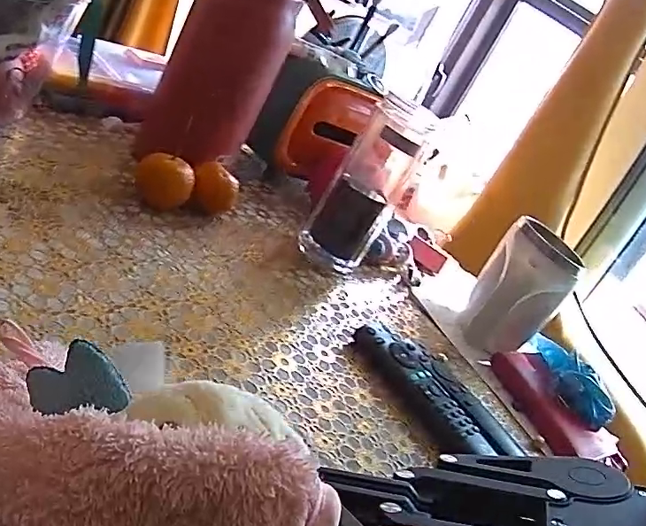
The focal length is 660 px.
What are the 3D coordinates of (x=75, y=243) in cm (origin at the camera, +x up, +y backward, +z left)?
(1.7, -45.6, 17.7)

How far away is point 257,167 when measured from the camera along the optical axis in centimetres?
78.3

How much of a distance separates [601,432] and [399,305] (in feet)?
0.868

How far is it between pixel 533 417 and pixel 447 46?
2.586m

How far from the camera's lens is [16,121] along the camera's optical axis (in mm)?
566

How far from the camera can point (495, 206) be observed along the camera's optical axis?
116.4 centimetres

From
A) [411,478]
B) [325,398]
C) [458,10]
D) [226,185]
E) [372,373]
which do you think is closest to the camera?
[411,478]

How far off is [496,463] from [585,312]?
3.625 feet

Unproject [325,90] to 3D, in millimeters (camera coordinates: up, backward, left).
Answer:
(187, -709, -8)

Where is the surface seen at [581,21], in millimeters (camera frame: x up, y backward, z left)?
(1100, -2732, -1225)

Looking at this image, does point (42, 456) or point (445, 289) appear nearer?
point (42, 456)

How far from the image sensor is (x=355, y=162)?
0.616 meters

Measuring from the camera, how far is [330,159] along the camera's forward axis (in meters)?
0.763

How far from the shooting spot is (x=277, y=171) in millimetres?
754

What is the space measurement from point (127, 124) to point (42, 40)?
0.173 metres

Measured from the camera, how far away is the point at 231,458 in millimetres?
103

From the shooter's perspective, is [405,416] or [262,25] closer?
[405,416]

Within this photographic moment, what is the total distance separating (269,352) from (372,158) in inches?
8.83

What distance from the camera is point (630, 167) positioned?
125.2 centimetres

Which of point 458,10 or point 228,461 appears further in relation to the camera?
point 458,10

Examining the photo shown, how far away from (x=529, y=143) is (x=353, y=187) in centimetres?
64.0

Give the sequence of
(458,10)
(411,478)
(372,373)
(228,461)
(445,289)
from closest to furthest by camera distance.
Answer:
1. (228,461)
2. (411,478)
3. (372,373)
4. (445,289)
5. (458,10)

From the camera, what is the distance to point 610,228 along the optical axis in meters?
1.322
